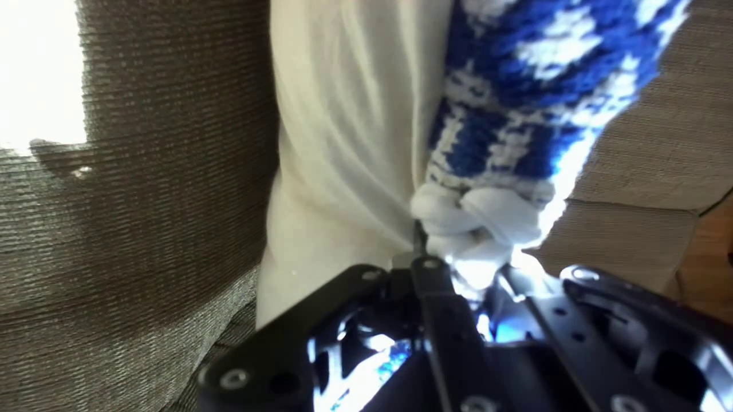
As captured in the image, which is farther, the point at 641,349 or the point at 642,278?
the point at 642,278

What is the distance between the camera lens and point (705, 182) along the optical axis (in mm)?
618

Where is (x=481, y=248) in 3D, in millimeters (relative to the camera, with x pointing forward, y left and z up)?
(142, -38, -14)

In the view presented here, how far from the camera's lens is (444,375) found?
0.247 ft

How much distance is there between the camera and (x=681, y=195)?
633 mm

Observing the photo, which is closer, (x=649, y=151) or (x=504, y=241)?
(x=504, y=241)

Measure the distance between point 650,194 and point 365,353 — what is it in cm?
66.7

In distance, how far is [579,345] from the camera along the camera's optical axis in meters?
0.086

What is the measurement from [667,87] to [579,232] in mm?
244

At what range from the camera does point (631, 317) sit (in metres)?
0.107

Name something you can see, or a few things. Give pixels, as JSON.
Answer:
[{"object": "blue weave", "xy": [532, 86]}]

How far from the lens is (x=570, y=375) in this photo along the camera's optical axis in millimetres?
78

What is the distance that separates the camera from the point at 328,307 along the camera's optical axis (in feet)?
0.348

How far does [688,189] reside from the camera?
24.65 inches

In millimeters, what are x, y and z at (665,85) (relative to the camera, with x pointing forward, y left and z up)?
(537, -377, 156)

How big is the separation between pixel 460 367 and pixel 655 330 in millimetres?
58

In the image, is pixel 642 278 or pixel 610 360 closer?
pixel 610 360
